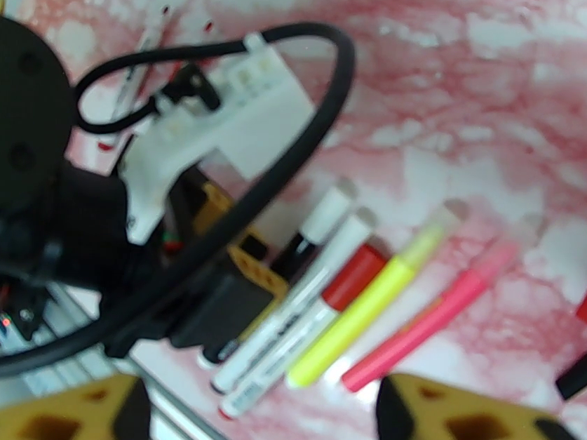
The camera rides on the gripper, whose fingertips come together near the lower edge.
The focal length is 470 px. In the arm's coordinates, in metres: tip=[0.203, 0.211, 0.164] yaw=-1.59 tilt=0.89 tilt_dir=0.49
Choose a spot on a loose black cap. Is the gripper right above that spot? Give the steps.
Loose black cap: pixel (584, 372)
Going straight down, the gripper lands at: (426, 336)
Error right in the image ≈ 0.085 m
Error up in the image ≈ -0.027 m
Image right, in the arm's axes = (cos(yaw), sin(yaw)) = (cos(-1.59), sin(-1.59)) = (-0.019, -1.000)
Image up, in the arm's axes = (-sin(yaw), cos(yaw)) = (1.000, -0.019)
Move = error right × image right + error up × image up = 0.085 × (-0.019, -1.000) + (-0.027) × (1.000, -0.019) = (-0.029, -0.084) m
Goal = tip + move = (0.203, 0.211) + (-0.029, -0.084) = (0.174, 0.127) m
Length of the move = √((-0.029)² + (-0.084)²) = 0.089 m
Lined up (within 0.02 m)? 0.089 ≥ 0.02, so no
